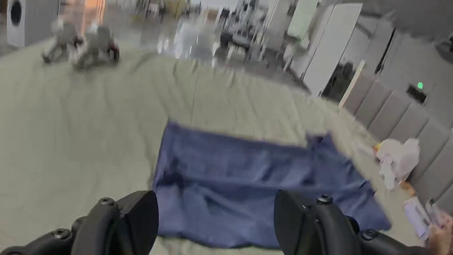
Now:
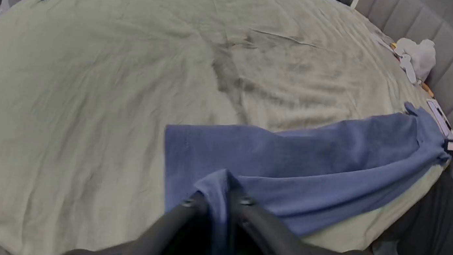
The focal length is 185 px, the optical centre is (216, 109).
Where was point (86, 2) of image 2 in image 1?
[77, 93]
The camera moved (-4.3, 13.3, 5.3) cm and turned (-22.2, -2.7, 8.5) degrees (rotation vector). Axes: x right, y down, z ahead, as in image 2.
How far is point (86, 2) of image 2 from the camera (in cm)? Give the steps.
Same point in image 1: (77, 93)
Lens distortion: too large to triangulate
Depth by eye ≈ 35.4 cm
